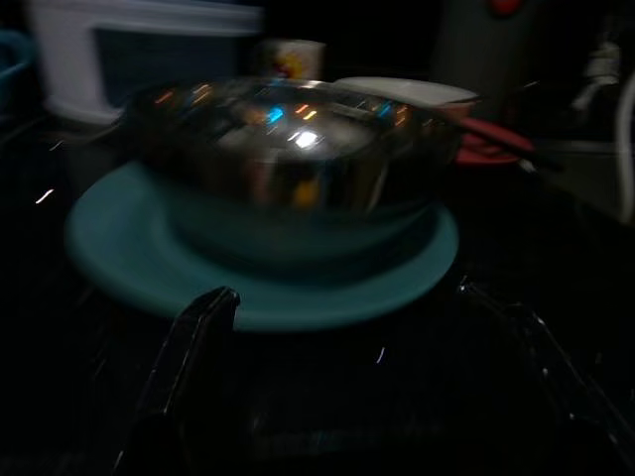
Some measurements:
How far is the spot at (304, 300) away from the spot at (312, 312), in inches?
Approx. 0.8 in.
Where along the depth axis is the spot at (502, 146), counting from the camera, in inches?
Approx. 15.8 in.
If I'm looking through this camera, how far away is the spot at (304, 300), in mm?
Approx. 174 mm.
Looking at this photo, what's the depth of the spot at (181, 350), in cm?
Approx. 7.5 cm.
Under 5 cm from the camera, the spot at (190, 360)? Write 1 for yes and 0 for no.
0
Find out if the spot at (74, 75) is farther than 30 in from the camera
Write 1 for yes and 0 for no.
0
